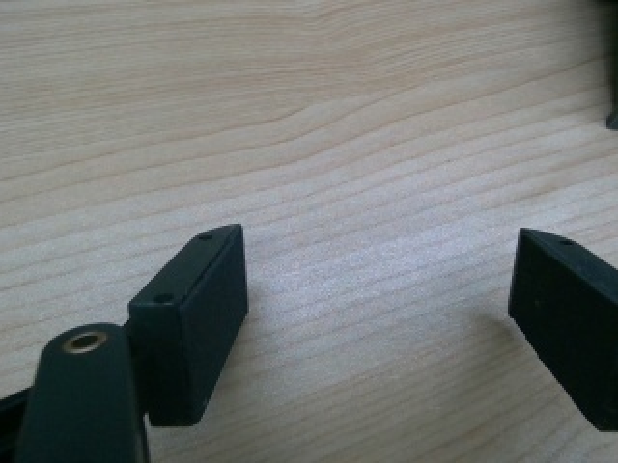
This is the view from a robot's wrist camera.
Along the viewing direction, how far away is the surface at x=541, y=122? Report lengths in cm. About 14.2 centimetres
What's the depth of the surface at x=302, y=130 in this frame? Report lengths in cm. About 14.0 centimetres
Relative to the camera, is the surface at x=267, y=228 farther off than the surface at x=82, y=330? Yes
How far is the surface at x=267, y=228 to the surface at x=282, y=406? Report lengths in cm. About 4.8 centimetres
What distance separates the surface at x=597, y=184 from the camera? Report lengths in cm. About 12.9 centimetres
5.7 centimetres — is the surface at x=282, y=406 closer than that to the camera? No
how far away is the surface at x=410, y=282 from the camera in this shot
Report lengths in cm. About 11.4 centimetres
